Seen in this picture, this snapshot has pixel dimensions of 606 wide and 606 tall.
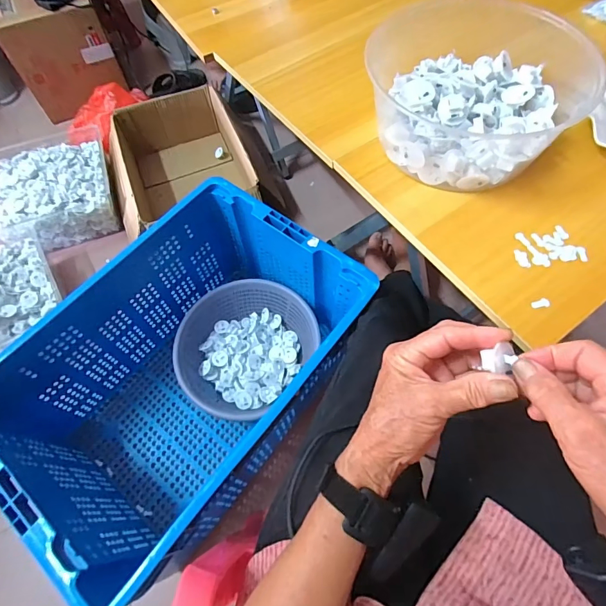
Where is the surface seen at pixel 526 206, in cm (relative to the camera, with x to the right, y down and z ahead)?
(24.4, -10.6, 44.1)

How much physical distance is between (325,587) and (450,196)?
38.0 cm

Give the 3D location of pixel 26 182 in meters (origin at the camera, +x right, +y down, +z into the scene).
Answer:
(-0.705, -0.309, 1.019)

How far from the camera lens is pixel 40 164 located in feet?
3.454

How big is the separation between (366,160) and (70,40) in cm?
120.6

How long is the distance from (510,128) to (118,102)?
1.184 m

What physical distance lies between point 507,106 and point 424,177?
12.6 centimetres

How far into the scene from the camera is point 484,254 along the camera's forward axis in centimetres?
41.0

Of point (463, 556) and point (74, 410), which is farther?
point (74, 410)

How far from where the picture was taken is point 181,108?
46.51 inches

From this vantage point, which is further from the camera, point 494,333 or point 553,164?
point 553,164

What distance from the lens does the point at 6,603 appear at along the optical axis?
0.895 m

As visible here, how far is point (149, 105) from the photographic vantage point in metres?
1.146

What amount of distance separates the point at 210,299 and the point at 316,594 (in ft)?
2.264

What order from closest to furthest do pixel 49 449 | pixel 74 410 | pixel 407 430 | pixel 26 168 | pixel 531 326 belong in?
pixel 407 430 → pixel 531 326 → pixel 49 449 → pixel 74 410 → pixel 26 168

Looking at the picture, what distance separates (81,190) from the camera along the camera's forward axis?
102.2 cm

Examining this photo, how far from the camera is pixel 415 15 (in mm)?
433

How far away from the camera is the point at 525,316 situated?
1.257 ft

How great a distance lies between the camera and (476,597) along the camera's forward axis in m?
0.388

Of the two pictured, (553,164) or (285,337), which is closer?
(553,164)

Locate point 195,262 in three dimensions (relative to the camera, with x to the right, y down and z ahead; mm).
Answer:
(-234, -91, 881)

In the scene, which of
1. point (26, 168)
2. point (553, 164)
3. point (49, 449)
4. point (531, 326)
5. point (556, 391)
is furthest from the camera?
point (26, 168)

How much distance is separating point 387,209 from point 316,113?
0.620 feet
